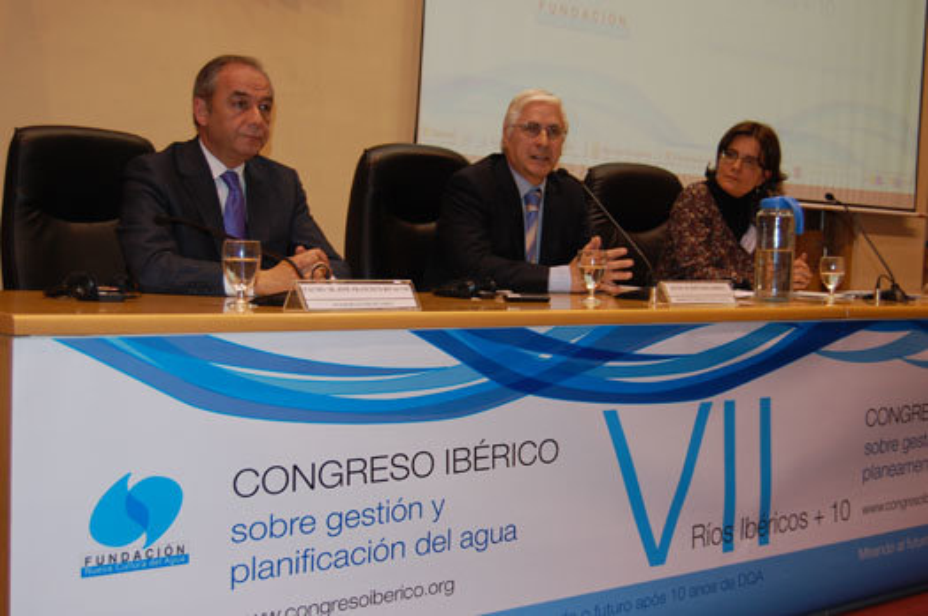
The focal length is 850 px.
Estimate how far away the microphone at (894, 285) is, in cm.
210.9
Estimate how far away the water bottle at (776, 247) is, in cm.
213.1
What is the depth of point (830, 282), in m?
2.053
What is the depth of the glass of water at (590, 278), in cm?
181.2
